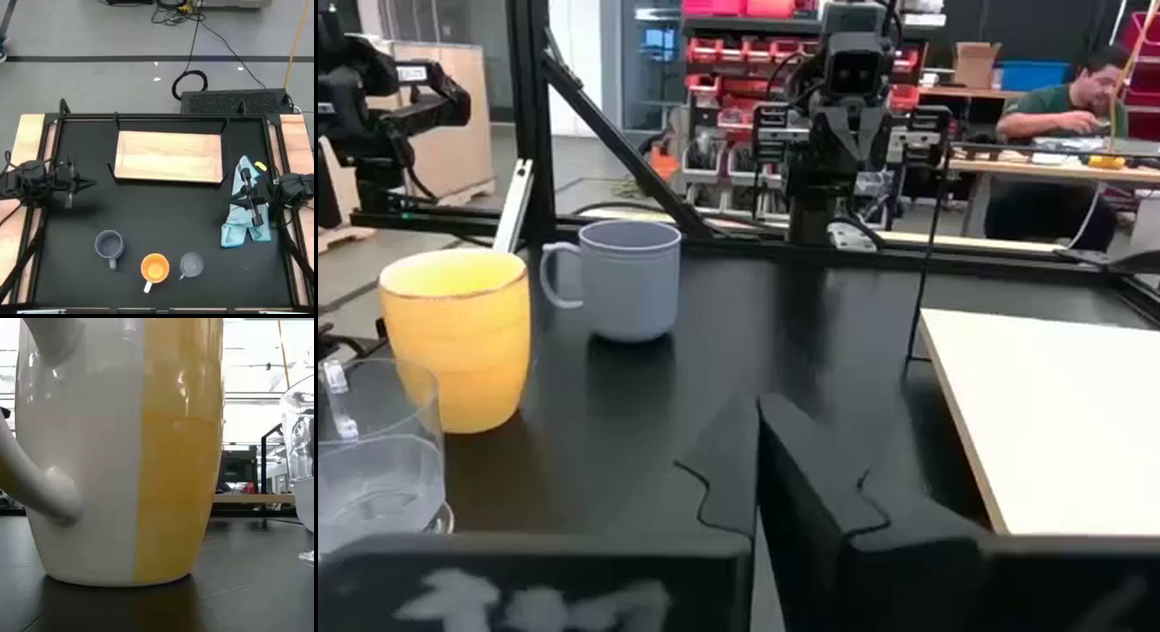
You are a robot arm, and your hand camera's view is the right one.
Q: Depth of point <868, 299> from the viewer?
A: 62.2 centimeters
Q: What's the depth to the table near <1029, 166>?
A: 209.3 centimeters
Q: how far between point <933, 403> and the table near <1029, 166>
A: 196.9 centimeters
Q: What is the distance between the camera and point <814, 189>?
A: 69.9 centimeters
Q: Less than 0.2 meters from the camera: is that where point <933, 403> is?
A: no
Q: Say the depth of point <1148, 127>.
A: 299.3 centimeters
